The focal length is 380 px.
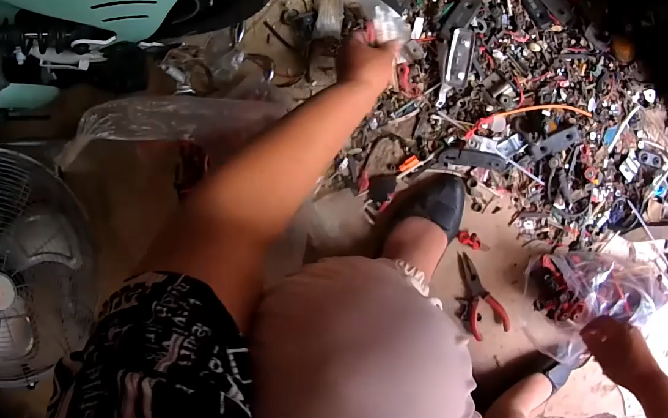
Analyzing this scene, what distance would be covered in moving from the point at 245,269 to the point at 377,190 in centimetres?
34.5

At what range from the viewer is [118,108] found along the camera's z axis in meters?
0.309

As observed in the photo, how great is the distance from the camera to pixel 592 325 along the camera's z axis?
40.3 centimetres

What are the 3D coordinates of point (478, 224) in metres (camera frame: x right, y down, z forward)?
(0.216, 0.024, 0.534)

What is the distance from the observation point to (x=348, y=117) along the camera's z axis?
0.375 m

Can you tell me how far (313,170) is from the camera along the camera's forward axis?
0.344 meters

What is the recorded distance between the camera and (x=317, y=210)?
0.567 meters

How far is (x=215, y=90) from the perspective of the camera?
56.2 centimetres

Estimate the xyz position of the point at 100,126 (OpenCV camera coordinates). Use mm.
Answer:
(-220, -75, 299)

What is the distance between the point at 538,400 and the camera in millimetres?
503

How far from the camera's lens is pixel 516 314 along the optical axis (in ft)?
1.749

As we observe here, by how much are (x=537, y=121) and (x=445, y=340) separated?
1.359 ft

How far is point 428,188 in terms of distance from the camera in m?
0.524

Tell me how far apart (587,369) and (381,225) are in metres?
0.471

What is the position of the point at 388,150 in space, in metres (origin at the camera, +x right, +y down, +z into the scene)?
(0.080, -0.087, 0.553)
